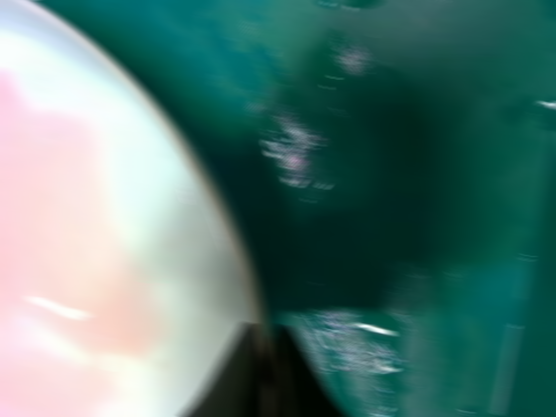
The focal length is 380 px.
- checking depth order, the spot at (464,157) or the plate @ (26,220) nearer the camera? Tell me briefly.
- The spot at (464,157) is nearer the lens.
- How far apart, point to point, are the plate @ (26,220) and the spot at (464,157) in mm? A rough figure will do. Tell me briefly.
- Roughly 128 mm in a straight line.
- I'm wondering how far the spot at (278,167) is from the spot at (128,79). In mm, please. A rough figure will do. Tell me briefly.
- Around 47 mm.
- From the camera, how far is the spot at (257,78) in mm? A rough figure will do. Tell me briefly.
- 94 mm or so.
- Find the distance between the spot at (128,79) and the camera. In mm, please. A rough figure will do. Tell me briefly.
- I'd say 100 mm.
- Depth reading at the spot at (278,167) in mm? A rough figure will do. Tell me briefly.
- That's 98 mm.
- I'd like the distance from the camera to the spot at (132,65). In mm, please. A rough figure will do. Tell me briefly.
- Estimated at 99 mm.
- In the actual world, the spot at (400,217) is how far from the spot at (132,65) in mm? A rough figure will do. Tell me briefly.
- 81 mm
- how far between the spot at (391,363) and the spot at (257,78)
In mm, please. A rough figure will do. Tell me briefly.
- Roughly 86 mm in a straight line.
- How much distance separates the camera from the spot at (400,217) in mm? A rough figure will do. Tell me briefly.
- Roughly 96 mm from the viewpoint.
